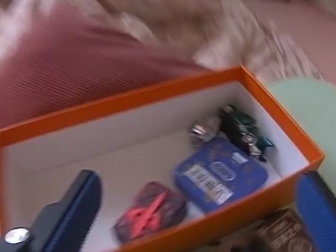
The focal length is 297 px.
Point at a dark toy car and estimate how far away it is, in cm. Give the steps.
Pixel: (247, 130)
Endpoints: (220, 110), (265, 151)
Apparent size = √((265 − 220)² + (151 − 110)²) = 61 px
Physical size ≈ 5.7 cm
Distance = focal length × physical size / apparent size = 297 × 5.7 / 61 = 27.8 cm
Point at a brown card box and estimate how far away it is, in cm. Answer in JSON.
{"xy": [290, 250], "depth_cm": 18.3}
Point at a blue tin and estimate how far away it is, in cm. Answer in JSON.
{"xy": [221, 181], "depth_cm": 23.9}
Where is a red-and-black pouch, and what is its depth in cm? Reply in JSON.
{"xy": [151, 214], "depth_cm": 21.5}
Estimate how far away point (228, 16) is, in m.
0.702
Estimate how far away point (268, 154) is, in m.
0.259
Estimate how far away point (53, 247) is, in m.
0.066
